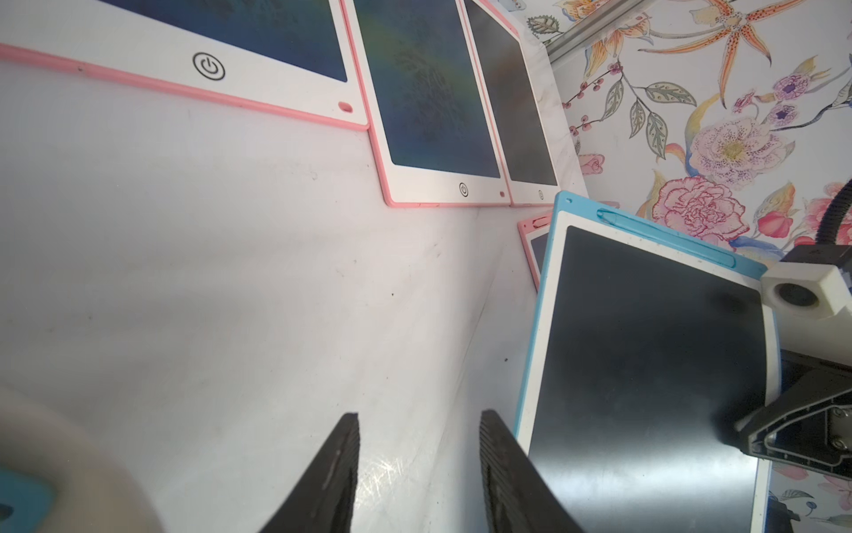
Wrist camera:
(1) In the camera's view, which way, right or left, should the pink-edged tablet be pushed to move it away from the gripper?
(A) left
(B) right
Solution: A
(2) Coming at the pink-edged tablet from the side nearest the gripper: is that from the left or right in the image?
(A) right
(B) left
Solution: A
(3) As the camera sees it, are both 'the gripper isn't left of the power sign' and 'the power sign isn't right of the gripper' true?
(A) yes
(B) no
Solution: A
